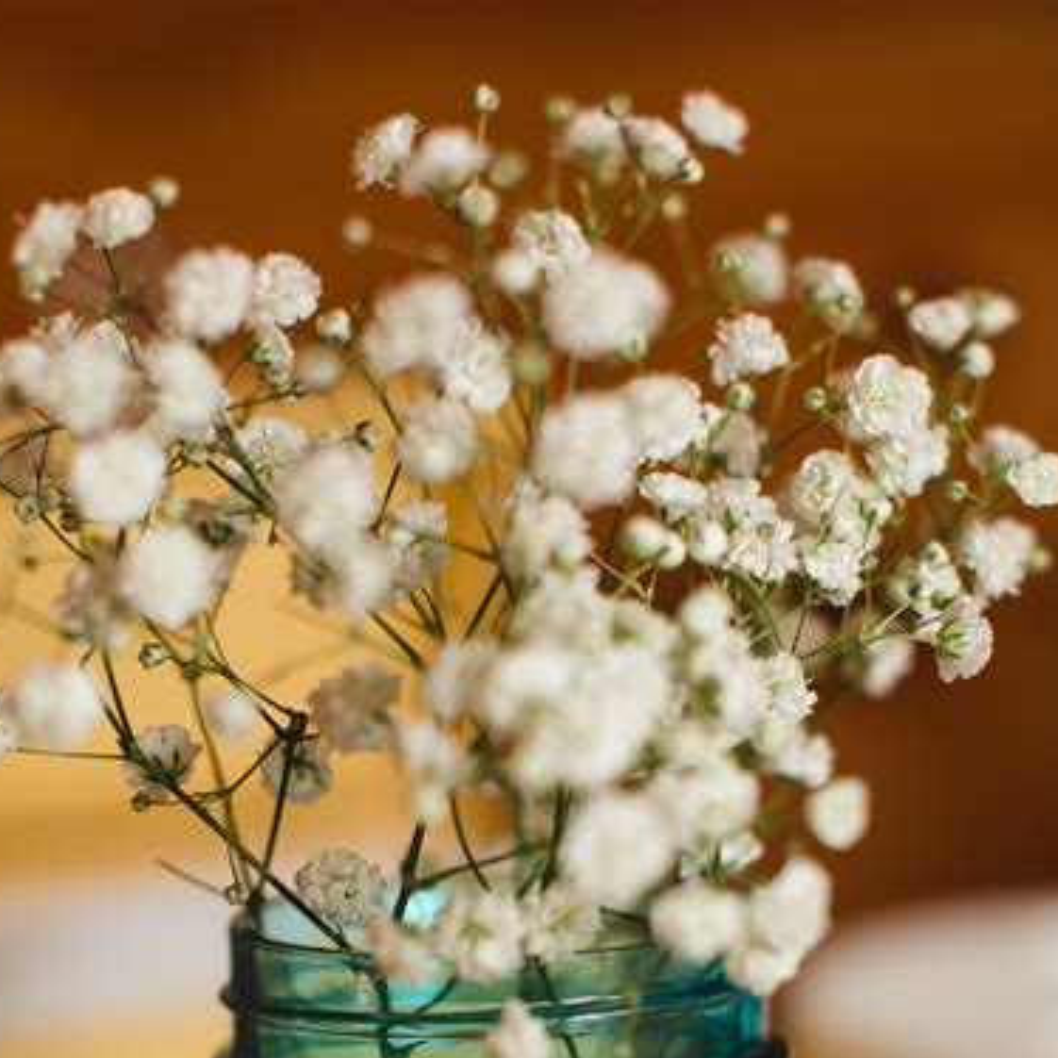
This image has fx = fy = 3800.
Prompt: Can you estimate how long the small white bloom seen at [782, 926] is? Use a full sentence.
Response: Judging from the image, the small white bloom seen at [782, 926] is about 17 mm long.

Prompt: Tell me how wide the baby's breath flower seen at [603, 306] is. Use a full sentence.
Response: The baby's breath flower seen at [603, 306] has a width of 14 mm.

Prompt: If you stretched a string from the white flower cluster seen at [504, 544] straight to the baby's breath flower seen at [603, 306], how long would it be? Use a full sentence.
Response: The segment joining the white flower cluster seen at [504, 544] and the baby's breath flower seen at [603, 306] has a length of 36 mm.

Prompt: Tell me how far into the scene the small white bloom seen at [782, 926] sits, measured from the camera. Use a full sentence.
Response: From where the picture was taken, the small white bloom seen at [782, 926] is about 437 mm away.

